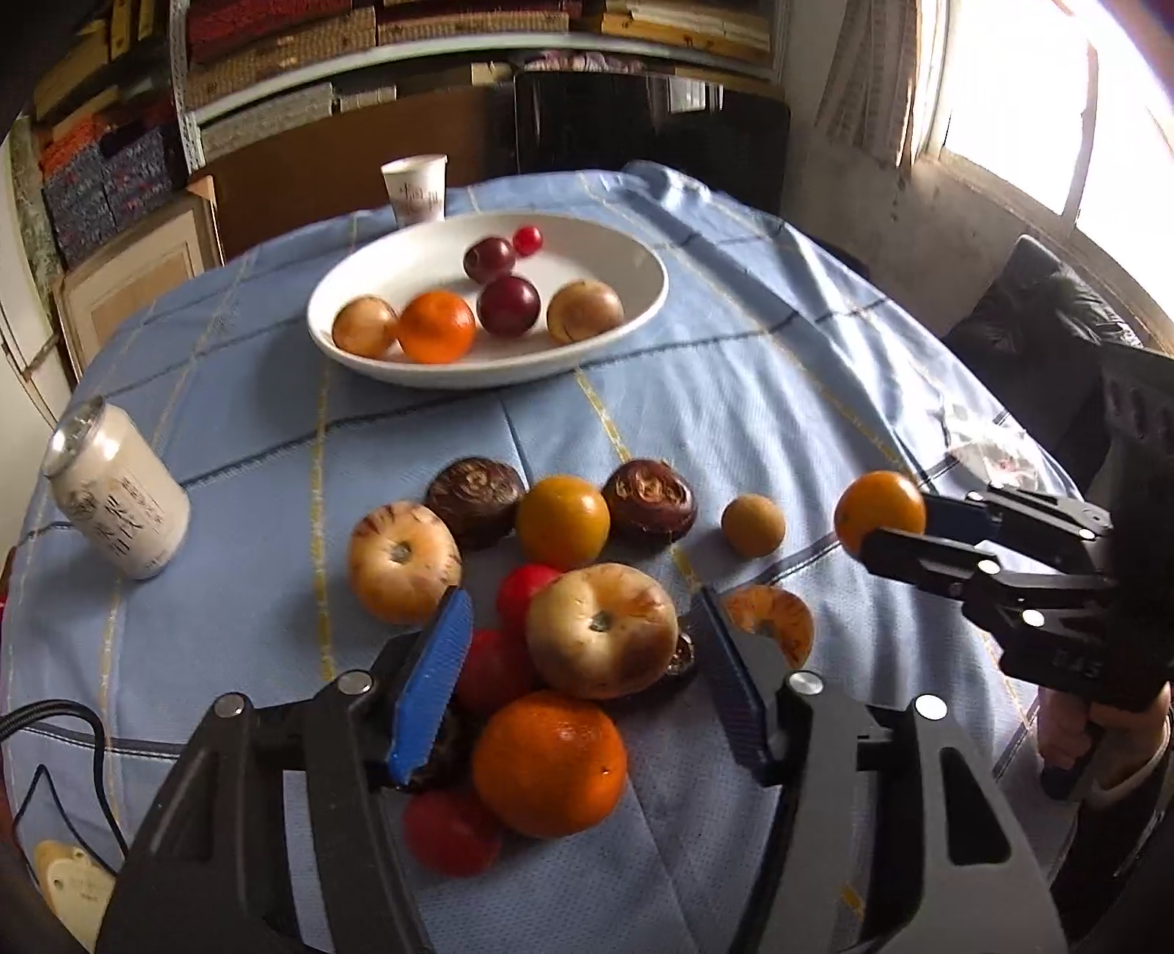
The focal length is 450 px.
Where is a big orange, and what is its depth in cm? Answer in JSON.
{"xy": [548, 763], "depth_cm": 10.4}
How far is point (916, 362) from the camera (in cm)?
30.2
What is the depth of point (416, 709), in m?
0.076
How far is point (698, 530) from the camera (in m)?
0.203
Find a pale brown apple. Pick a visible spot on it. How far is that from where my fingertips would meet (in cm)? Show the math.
Where the fingertips would meet: at (579, 601), depth ≈ 13.1 cm
Pale brown apple: at (602, 639), depth ≈ 12.1 cm
Forward = object depth − fingertip depth = 12.1 − 13.1 = -1.0 cm
Right of the fingertips ≈ 0.6 cm
Down from the fingertips ≈ 0.9 cm
Total distance = √(forward² + right² + down²) = √((-1.0)² + 0.6² + 0.9²) = 1.5 cm
